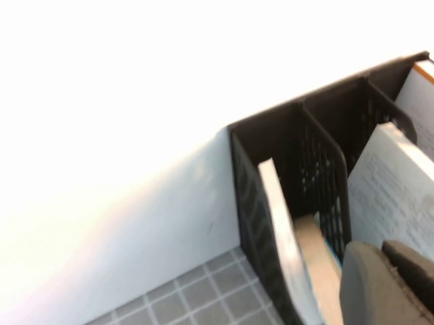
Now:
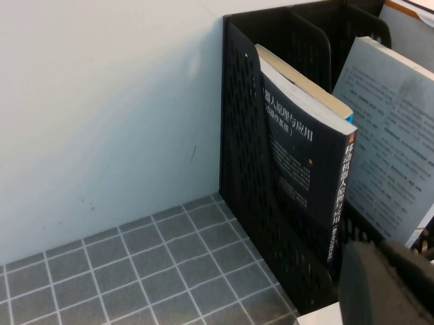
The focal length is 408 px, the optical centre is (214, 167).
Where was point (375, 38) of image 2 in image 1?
[398, 127]
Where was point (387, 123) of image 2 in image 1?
[409, 226]
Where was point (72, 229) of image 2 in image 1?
[101, 307]
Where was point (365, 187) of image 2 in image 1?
hidden
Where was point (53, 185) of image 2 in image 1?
[77, 286]
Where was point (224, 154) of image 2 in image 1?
[242, 227]
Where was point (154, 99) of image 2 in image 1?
[165, 203]
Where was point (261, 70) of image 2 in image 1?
[268, 206]
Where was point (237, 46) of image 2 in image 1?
[244, 163]
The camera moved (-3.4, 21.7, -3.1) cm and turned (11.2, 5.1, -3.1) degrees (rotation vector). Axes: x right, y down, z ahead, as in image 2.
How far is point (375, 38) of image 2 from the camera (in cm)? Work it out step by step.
Match in image 1: (398, 127)
Lens distortion: small
Without the rotation = (398, 127) rotated by (-11.2, -5.1, 3.1) degrees = (356, 216)
Disparity in y = 216 − 38 = 178 px
Pixels from centre = 216 − 167 = 49 px
Depth = (focal length × move down − pixels from centre × move ahead) / disparity = (408 × 21.7 − 49 × (-3.1)) / 178 = (8853.6 − (-151.9)) / 178 = 9005.5 / 178 = 50.6 cm
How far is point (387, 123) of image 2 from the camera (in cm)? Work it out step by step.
Match in image 1: (409, 226)
Lens distortion: small
Without the rotation = (409, 226) rotated by (-11.2, -5.1, 3.1) degrees = (369, 317)
Disparity in y = 317 − 123 = 194 px
Pixels from centre = 317 − 167 = 150 px
Depth = (focal length × move down − pixels from centre × move ahead) / disparity = (408 × 21.7 − 150 × (-3.1)) / 194 = (8853.6 − (-465)) / 194 = 9318.6 / 194 = 48.0 cm
